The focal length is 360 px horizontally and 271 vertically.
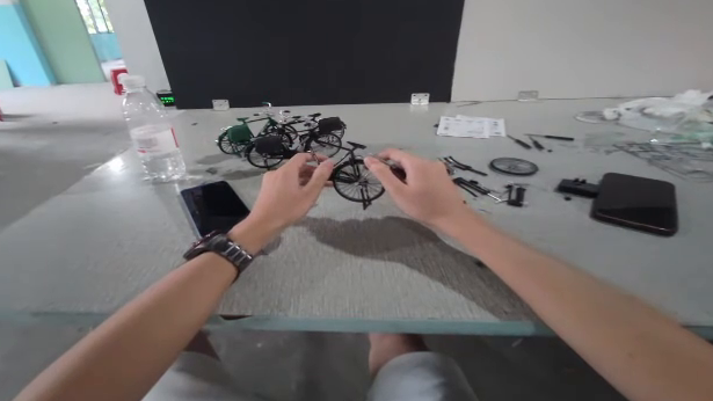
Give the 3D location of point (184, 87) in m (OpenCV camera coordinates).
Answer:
(-0.488, -0.421, 0.911)

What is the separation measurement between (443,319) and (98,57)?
21.852ft

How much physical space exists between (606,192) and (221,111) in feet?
2.89

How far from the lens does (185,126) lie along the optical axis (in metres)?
0.82

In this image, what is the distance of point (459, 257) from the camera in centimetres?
42.4

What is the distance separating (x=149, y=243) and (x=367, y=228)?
26.6cm

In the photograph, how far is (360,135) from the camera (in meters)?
0.75

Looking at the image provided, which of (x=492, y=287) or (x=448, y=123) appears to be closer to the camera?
(x=492, y=287)

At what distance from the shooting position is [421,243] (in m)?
0.45

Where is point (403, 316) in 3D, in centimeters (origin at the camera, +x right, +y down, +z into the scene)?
(3.7, 12.9, 35.4)

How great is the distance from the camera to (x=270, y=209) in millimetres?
390

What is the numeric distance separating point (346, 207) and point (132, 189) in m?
0.34

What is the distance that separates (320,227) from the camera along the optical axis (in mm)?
461

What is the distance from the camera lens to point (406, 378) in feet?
2.02

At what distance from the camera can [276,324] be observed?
13.81 inches

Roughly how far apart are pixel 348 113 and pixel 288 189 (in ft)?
1.85

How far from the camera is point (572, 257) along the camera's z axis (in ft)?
1.43

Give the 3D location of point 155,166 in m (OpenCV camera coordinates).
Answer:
(-0.318, -0.068, 0.529)

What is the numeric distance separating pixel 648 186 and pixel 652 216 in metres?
0.09
